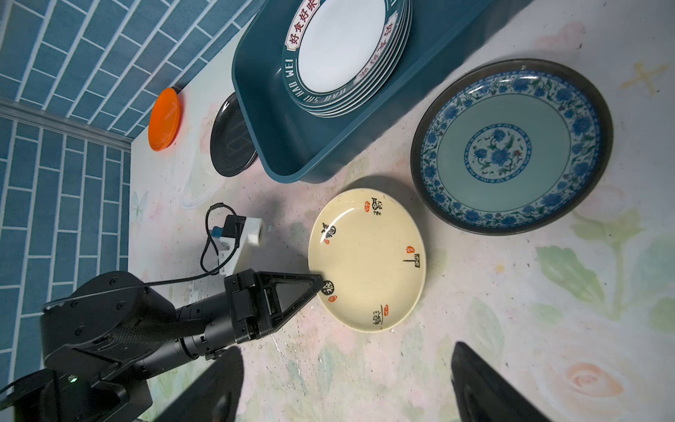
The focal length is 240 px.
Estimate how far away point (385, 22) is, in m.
0.265
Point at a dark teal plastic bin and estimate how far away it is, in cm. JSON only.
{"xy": [306, 145], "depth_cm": 35.3}
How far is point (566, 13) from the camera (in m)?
0.215
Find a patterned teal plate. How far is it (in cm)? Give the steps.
Location: (509, 154)
Endpoints: (464, 75), (558, 217)
Span in pixels = sqrt((558 - 464)^2 + (217 - 75)^2) = 170 px
Physical span ≈ 14.9 cm
Depth = focal length * physical span / span in pixels = 240 * 14.9 / 170 = 21.0 cm
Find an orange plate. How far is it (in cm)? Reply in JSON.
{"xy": [165, 117], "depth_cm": 60.9}
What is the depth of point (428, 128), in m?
0.256
